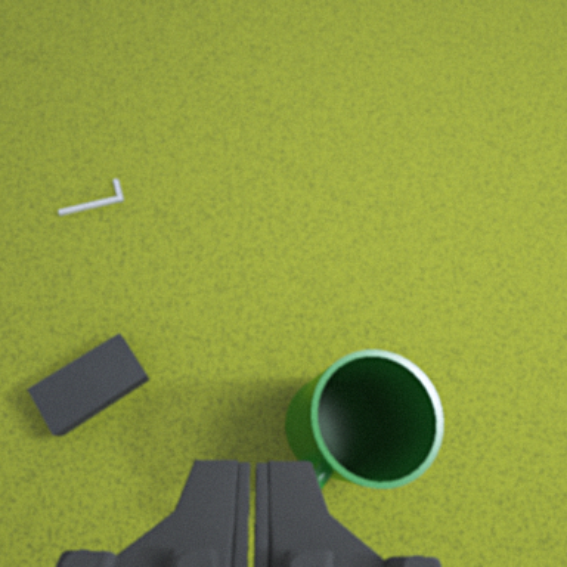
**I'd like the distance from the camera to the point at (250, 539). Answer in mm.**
323 mm.

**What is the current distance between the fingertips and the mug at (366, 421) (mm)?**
279 mm.

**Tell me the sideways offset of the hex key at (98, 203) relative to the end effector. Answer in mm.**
Left 128 mm.

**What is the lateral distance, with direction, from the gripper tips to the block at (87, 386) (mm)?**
Left 114 mm.

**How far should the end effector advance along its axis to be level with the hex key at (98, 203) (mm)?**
310 mm.

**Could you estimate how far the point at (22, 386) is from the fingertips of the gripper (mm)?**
303 mm.

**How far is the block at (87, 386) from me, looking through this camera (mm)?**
325 mm.

